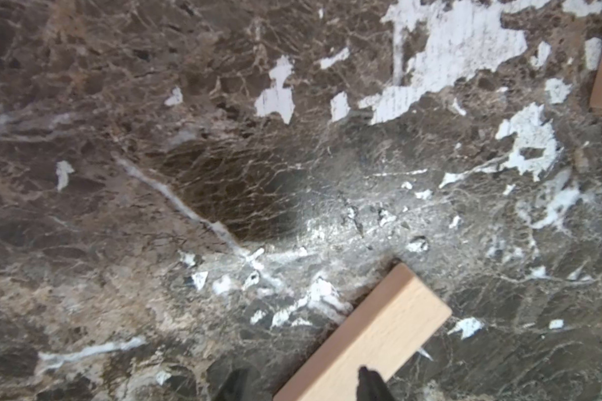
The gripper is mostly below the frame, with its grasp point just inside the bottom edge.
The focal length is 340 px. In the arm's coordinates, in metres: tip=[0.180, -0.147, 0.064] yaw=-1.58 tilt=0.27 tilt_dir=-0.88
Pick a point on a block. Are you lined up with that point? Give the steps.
Block: at (400, 313)
Spot straight below the gripper: (280, 285)
Error right in the image ~ 0.050 m
Error up in the image ~ -0.010 m
Image right, in the arm's axes = (cos(yaw), sin(yaw)) = (cos(-1.58), sin(-1.58)) = (-0.009, -1.000)
Image up, in the arm's axes = (-sin(yaw), cos(yaw)) = (1.000, -0.009)
Move = error right * image right + error up * image up = 0.050 * (-0.009, -1.000) + (-0.010) * (1.000, -0.009) = (-0.010, -0.050) m
New position = tip + move = (0.180, -0.147) + (-0.010, -0.050) = (0.170, -0.197) m
Distance to move = sqrt((-0.010)**2 + (-0.050)**2) = 0.051 m
Lined up (within 0.02 m)? 0.051 >= 0.02, so no
